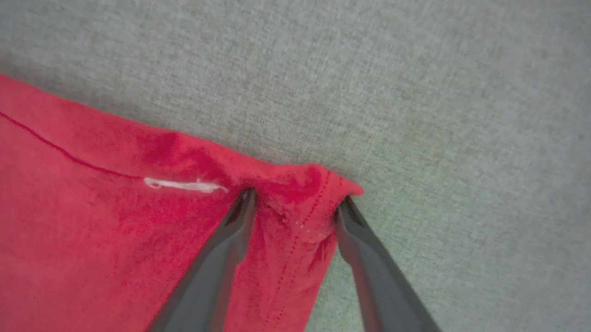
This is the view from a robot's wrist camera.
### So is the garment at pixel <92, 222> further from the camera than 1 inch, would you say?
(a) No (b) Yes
(b)

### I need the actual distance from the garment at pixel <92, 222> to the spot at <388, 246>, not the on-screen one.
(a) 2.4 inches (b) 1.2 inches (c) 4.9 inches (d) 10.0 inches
(c)

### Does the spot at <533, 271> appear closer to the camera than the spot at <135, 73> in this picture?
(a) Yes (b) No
(b)

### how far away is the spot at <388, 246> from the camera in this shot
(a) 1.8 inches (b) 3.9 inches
(b)

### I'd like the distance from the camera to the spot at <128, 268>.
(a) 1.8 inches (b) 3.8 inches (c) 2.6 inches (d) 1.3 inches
(b)

